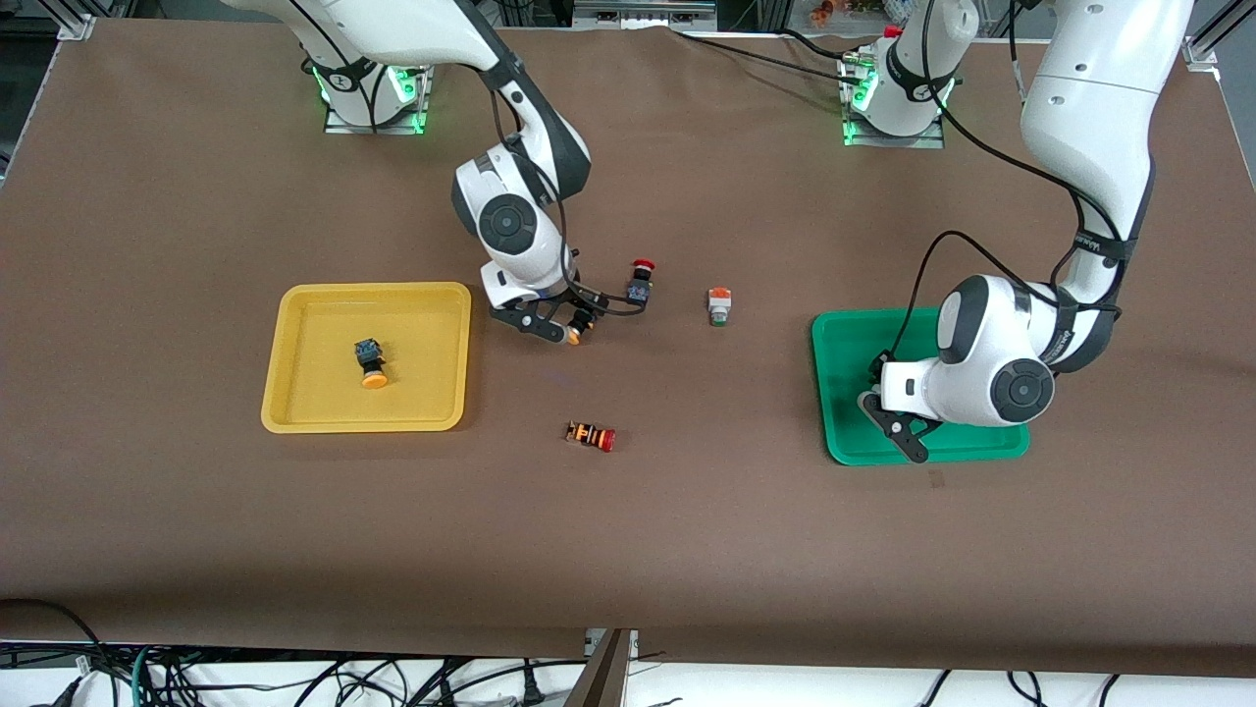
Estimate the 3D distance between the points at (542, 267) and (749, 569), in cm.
56.8
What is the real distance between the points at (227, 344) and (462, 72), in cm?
68.7
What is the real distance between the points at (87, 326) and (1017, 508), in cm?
160.2
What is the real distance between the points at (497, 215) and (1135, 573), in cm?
109.4
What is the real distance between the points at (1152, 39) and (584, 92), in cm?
92.0
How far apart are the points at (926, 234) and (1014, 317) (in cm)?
52.4
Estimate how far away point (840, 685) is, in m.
0.95
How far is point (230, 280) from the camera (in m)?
1.15
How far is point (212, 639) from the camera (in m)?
0.96
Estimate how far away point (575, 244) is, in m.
1.18
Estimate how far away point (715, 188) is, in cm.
121.1
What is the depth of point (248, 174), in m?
1.23
